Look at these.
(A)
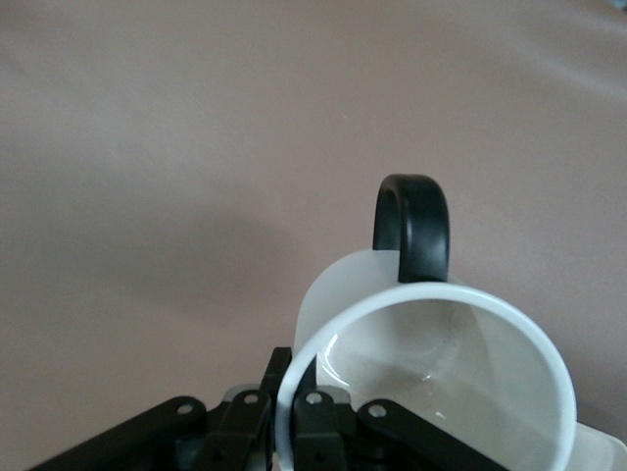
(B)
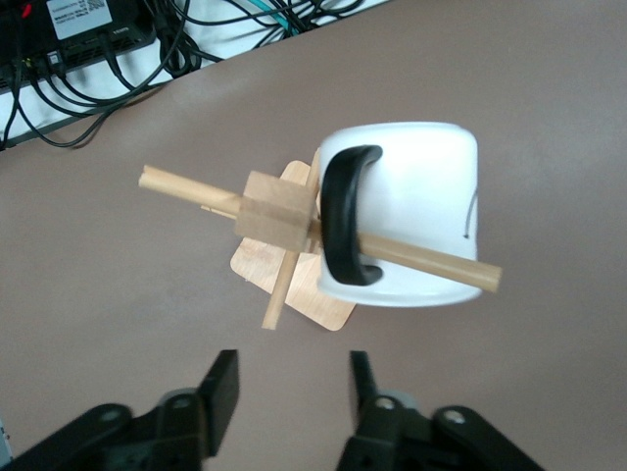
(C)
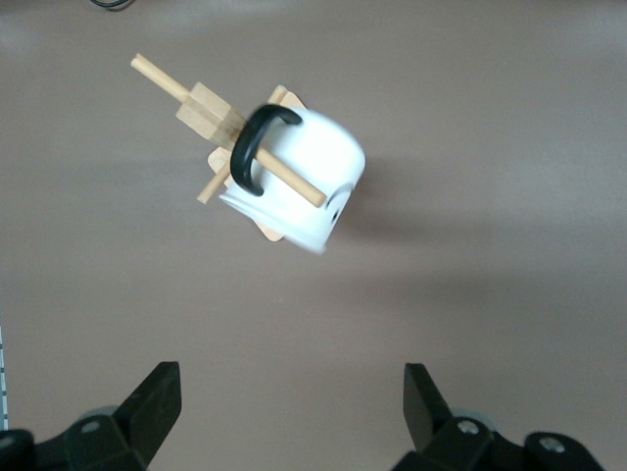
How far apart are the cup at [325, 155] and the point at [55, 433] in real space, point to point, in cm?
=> ~66.8 cm
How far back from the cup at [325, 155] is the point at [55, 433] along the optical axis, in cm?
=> ~34.5 cm
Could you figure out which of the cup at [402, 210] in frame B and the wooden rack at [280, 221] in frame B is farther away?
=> the cup
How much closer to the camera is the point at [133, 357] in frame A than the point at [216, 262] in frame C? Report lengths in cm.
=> 19.9 cm
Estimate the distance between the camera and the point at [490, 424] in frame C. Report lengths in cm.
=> ~57.7 cm
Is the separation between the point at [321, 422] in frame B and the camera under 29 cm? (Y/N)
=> N
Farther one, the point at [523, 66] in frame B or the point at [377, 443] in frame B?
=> the point at [523, 66] in frame B
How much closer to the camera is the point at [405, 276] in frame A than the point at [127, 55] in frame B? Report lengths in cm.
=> 38.3 cm
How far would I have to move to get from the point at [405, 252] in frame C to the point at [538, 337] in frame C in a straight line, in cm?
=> ~23.7 cm
